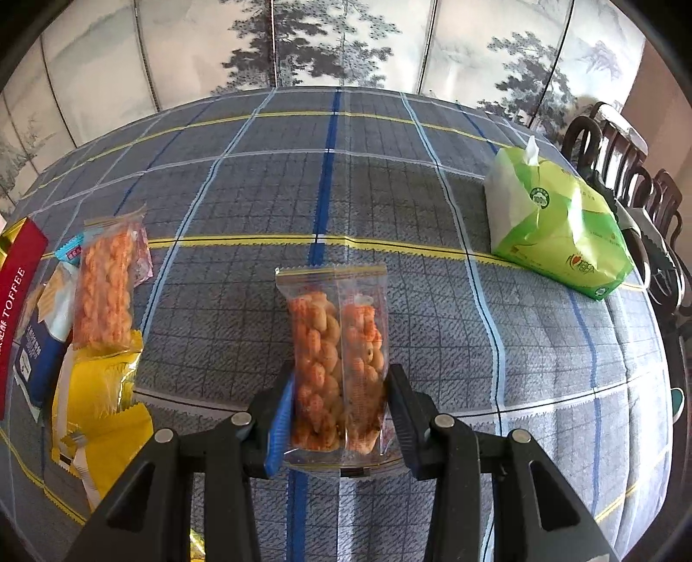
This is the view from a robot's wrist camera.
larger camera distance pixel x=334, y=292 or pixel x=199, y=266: Pixel x=199, y=266.
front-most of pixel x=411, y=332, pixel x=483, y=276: Pixel x=411, y=332.
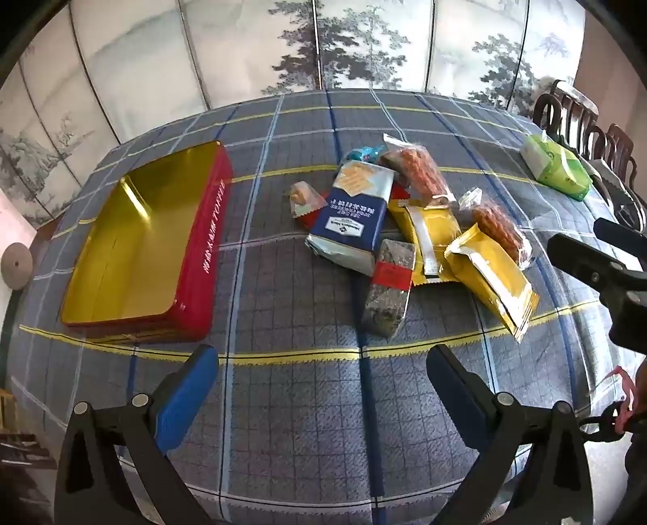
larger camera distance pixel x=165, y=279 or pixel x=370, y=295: Pixel x=165, y=279.
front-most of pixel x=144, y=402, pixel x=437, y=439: Pixel x=144, y=402.
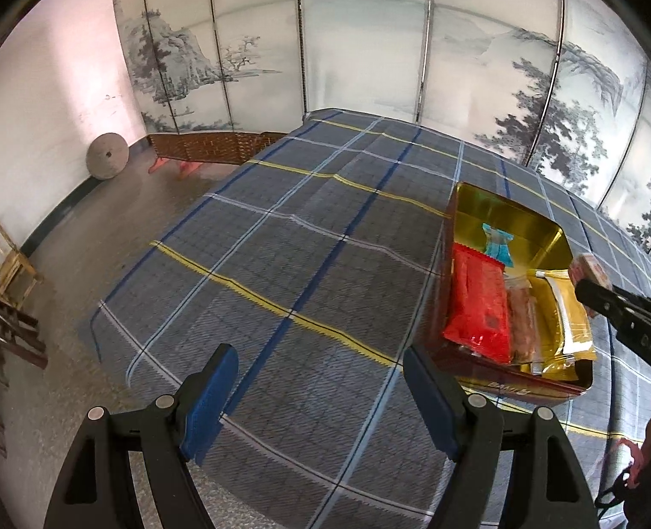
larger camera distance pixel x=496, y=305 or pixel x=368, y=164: Pixel x=368, y=164.
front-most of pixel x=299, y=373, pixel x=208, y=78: Pixel x=299, y=373.
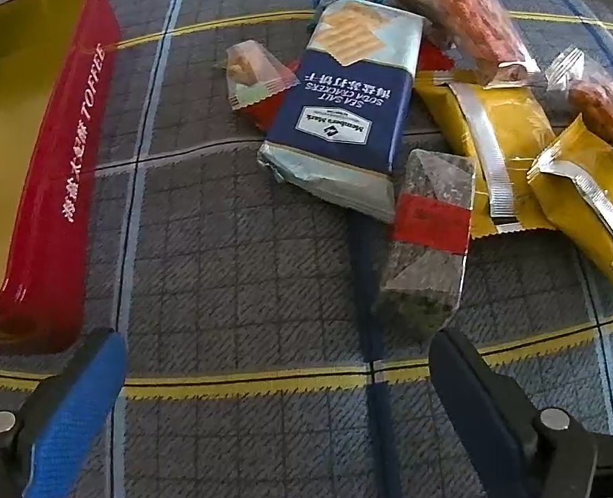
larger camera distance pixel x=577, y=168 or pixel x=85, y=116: Pixel x=85, y=116.
